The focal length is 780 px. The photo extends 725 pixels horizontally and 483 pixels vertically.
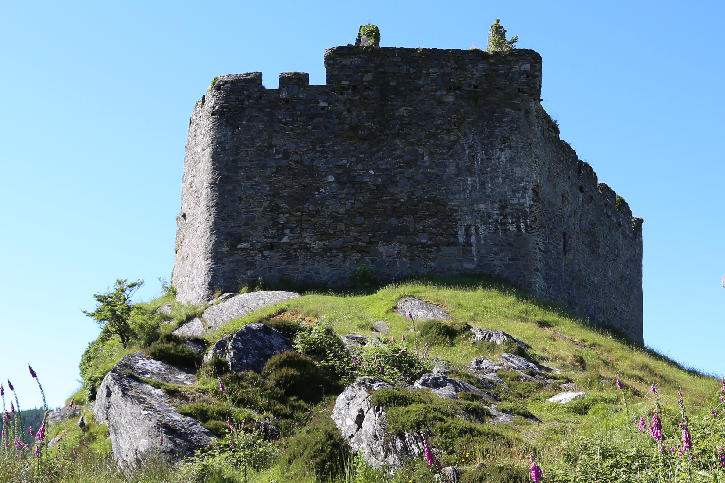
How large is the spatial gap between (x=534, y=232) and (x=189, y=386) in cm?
1172

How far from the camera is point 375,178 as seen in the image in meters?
21.9

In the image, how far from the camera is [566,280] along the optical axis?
76.1 ft

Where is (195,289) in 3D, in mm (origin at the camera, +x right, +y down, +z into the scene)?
(-4526, 1330, 22032)

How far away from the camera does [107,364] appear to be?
17203 mm

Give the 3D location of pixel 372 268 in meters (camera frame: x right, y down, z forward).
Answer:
(0.30, 0.73, 21.22)

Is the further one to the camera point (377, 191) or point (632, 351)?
point (377, 191)

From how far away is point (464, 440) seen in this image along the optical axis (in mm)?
8821

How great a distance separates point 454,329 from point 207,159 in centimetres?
982

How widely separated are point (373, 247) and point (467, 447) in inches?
512

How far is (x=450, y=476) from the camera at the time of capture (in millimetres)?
7728

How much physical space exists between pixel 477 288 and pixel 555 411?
8433 millimetres

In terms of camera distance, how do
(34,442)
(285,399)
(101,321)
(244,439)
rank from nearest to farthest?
(34,442) < (244,439) < (285,399) < (101,321)

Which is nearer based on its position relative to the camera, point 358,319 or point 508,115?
point 358,319

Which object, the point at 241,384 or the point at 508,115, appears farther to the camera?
the point at 508,115

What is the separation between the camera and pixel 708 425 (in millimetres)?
6879

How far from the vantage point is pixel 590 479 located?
6591 millimetres

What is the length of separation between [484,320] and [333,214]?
602 centimetres

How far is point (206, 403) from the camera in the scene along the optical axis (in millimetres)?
11970

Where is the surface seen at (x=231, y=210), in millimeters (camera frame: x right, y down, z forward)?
(-3484, -807, 21734)

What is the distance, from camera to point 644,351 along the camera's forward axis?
20.0 metres

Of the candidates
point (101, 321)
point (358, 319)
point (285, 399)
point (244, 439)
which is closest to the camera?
point (244, 439)

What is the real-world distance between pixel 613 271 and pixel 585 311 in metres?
3.48
